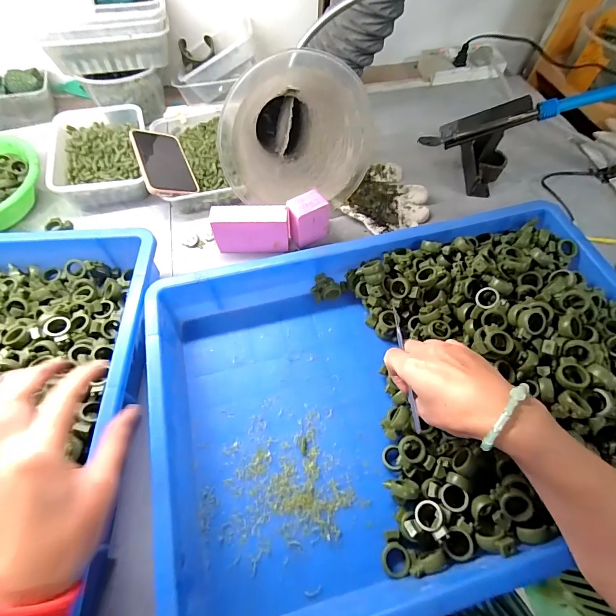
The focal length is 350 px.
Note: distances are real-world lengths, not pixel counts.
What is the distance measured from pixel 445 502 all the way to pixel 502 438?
0.425 feet

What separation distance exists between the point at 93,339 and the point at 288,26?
0.781m

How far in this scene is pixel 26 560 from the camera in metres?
0.202

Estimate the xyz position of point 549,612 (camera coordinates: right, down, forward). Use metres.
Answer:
(0.658, 0.831, 0.947)

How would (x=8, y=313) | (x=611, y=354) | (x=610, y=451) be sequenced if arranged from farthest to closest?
(x=8, y=313) > (x=611, y=354) > (x=610, y=451)

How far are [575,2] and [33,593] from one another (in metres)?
1.210

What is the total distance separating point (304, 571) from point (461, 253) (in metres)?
0.397

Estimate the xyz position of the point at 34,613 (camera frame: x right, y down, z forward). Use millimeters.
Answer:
(-153, 171, 194)

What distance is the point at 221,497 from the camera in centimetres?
36.8

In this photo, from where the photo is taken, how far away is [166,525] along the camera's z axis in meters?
0.295

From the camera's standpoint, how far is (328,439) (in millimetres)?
397

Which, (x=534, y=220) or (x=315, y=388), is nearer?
(x=315, y=388)

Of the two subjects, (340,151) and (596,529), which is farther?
(340,151)

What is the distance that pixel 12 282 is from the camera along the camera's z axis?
449 mm

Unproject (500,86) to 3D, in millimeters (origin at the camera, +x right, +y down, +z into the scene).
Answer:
(426, -490, 769)

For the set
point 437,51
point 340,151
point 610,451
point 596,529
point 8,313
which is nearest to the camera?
point 596,529

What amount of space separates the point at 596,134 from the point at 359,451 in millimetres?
748

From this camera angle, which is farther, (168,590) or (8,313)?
(8,313)

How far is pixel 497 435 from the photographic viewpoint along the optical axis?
254 mm

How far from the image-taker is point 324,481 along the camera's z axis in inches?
14.82

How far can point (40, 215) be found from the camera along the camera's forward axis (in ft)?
1.889

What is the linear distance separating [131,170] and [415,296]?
0.493 meters

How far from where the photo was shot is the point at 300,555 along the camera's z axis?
34.2cm
